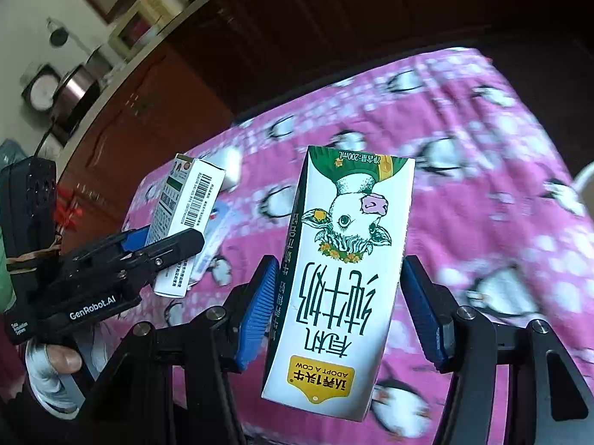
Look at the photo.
**the cow-printed milk carton, width
Use centimetres.**
~4.8 cm

